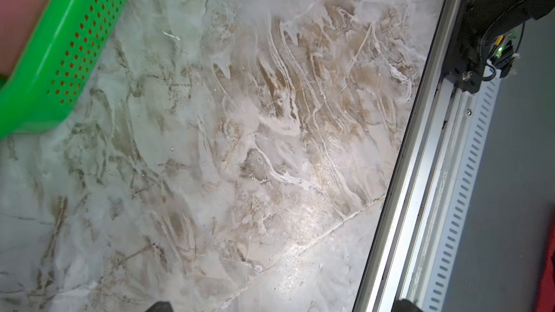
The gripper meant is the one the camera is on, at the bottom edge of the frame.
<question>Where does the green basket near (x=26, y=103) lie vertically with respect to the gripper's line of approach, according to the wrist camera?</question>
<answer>2.6 inches up</answer>
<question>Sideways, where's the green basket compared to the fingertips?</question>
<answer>7.2 inches to the left</answer>
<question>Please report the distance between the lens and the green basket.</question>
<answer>~6.2 inches</answer>
